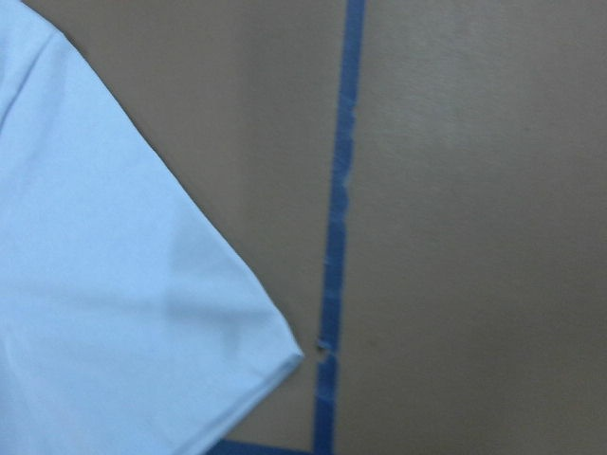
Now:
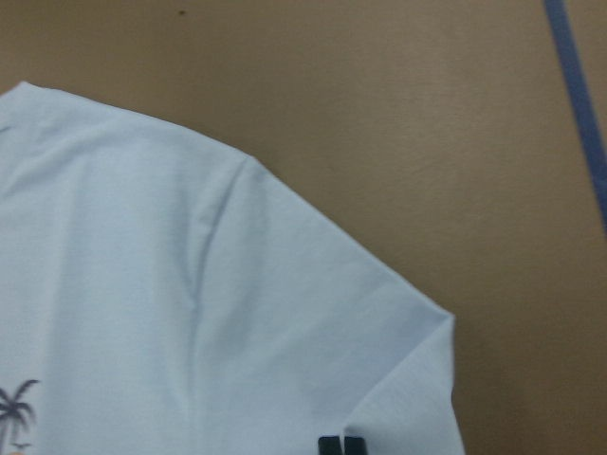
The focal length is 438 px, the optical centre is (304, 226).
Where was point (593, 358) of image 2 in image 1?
[292, 245]
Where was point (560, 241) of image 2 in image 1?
[297, 146]
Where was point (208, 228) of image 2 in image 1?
[13, 92]
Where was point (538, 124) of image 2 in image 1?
[312, 40]
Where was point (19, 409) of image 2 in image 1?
out of view
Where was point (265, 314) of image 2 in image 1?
[45, 172]
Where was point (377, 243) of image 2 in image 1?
[152, 126]
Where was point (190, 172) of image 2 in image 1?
[10, 39]
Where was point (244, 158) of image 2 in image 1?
[52, 33]
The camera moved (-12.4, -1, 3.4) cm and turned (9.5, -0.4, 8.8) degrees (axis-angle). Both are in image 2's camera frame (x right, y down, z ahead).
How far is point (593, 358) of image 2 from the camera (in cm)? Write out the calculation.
Match in image 1: (292, 245)
Lens distortion: small
With the camera's turn undone = (292, 245) rotated by (-9.5, 0.4, -8.8) degrees = (304, 320)
Disparity in x = 304 - 593 = -289 px
Pixels from centre = 304 - 304 = 0 px
Depth = (focal length * move right - pixels from centre * move ahead) / disparity = (438 * (-12.4) - 0 * 3.4) / (-289) = (-5431.2 - 0) / (-289) = -5431.2 / (-289) = 18.8 cm
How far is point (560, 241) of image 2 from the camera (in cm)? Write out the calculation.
Match in image 1: (297, 146)
Lens distortion: small
With the camera's turn undone = (297, 146) rotated by (-9.5, 0.4, -8.8) degrees = (294, 221)
Disparity in x = 294 - 560 = -266 px
Pixels from centre = 294 - 304 = -10 px
Depth = (focal length * move right - pixels from centre * move ahead) / disparity = (438 * (-12.4) - (-10) * 3.4) / (-266) = (-5431.2 - (-34)) / (-266) = -5397.2 / (-266) = 20.3 cm
